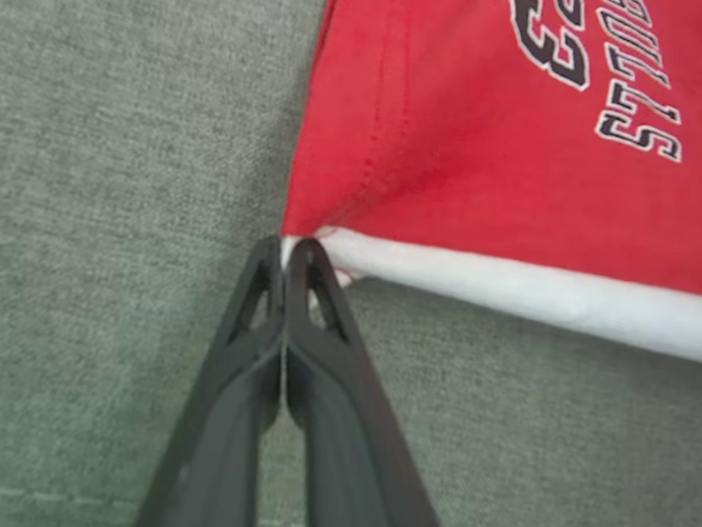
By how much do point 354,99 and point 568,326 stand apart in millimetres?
67

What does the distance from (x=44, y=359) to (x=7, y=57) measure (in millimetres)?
53

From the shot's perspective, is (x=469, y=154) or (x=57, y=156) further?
(x=469, y=154)

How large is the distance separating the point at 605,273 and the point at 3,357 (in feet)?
0.390

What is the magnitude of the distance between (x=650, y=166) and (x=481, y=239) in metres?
0.051

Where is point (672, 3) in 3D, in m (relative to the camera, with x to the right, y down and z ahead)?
(0.096, -0.078, 0.182)

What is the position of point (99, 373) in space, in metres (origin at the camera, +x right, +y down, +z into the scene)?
(-0.039, 0.018, 0.091)

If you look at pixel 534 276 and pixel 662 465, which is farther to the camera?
pixel 662 465

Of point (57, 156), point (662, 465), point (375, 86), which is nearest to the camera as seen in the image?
point (57, 156)

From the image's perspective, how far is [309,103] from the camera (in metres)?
0.117

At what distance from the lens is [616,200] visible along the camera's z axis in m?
0.140

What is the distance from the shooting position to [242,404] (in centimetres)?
7.1

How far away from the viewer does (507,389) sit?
0.134 meters

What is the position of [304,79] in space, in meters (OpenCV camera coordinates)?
(-0.010, -0.038, 0.120)

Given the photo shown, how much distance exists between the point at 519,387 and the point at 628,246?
1.54 inches

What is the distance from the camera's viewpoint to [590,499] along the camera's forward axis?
138mm

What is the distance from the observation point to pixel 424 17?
13.8 cm

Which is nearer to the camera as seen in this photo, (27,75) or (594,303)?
(27,75)

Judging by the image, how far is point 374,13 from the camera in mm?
133

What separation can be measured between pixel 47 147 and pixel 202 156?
0.088ft

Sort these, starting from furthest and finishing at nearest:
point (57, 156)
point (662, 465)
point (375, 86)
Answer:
1. point (662, 465)
2. point (375, 86)
3. point (57, 156)

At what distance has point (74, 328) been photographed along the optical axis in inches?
3.55

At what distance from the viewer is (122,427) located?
0.301ft
